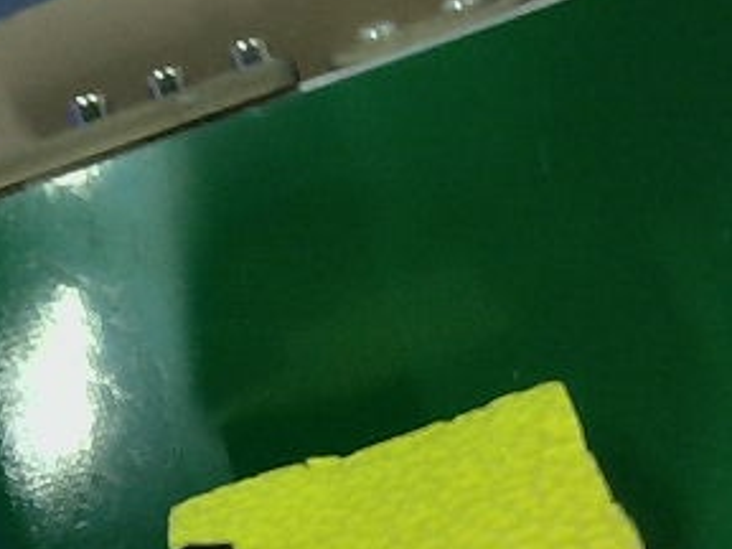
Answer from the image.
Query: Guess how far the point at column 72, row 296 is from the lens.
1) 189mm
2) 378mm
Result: 1)
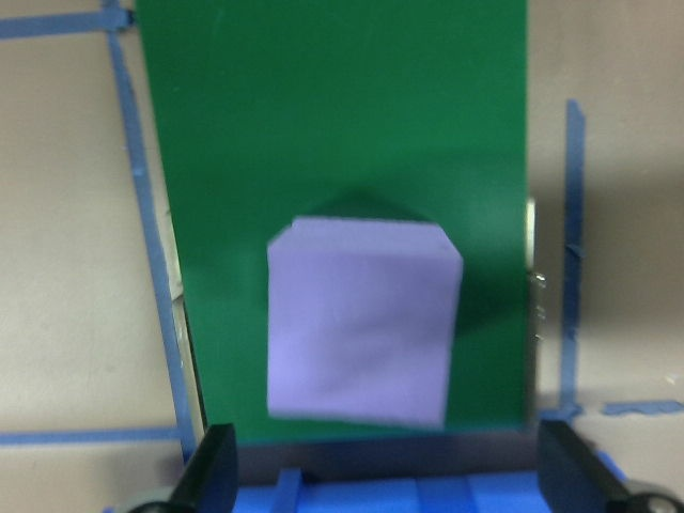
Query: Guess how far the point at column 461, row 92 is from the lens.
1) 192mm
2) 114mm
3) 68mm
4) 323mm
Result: 1)
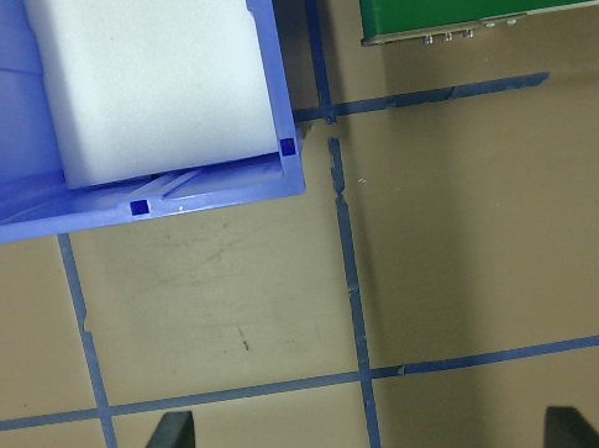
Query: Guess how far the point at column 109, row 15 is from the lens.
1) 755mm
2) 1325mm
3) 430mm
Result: 3)
